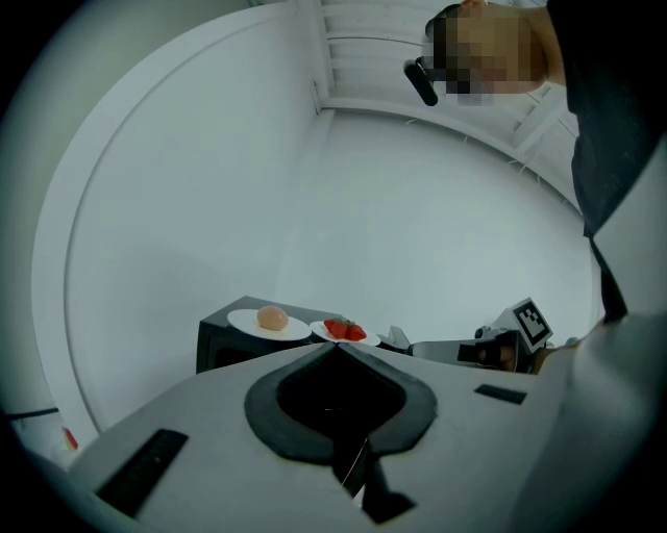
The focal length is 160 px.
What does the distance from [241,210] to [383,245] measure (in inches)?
31.70

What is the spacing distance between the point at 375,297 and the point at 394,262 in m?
0.237

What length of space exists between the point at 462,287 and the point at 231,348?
1.189 metres

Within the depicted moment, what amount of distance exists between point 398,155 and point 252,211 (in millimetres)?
1106

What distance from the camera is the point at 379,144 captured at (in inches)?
40.98

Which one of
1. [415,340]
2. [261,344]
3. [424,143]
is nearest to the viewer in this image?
[261,344]

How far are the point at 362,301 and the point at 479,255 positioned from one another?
0.900 metres

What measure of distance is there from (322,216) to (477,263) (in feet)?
3.664

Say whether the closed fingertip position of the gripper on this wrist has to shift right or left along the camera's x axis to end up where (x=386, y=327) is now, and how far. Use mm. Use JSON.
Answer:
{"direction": "right", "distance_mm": 294}

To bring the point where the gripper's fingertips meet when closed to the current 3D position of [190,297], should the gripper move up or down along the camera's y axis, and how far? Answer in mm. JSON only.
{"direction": "down", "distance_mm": 73}

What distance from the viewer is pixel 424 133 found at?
3.379 feet

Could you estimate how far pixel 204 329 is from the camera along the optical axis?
0.647 feet

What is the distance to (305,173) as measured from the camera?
1.027 m

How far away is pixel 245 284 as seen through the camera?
79.8cm

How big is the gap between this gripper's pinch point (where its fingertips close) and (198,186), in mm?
686

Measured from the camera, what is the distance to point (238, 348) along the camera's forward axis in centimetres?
21.4

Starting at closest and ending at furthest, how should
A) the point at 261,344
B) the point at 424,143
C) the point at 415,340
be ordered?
the point at 261,344 < the point at 415,340 < the point at 424,143

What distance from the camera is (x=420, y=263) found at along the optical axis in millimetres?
905

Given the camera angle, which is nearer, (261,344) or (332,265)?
(261,344)

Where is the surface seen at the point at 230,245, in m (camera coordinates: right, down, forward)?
(-0.489, -0.092, 0.659)

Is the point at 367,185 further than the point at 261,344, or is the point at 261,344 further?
the point at 367,185

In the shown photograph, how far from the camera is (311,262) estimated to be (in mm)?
958

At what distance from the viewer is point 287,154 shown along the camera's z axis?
0.903 metres

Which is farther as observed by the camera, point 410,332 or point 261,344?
point 410,332

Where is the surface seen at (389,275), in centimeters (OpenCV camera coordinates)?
(32.4, 6.4, 91.2)

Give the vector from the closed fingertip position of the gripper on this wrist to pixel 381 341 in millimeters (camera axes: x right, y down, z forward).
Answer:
(89, 108, 191)

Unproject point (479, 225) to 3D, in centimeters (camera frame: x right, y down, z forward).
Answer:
(106.2, -29.0, 89.8)
